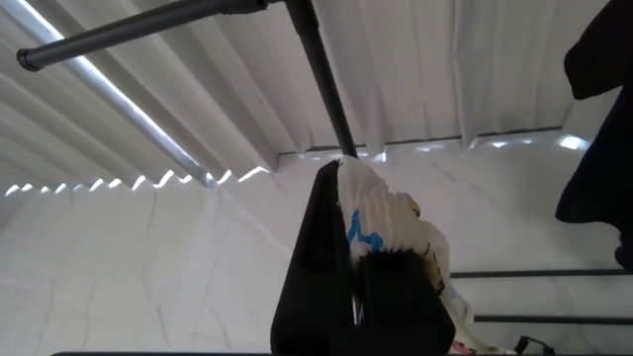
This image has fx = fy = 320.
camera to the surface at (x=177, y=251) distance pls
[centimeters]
157.4 cm

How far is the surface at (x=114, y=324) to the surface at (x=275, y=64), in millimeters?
1373 mm

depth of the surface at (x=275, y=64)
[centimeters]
122.1 cm

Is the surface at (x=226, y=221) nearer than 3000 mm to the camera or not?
yes

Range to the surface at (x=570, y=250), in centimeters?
105.7 cm

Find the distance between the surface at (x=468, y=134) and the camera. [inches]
52.3 in

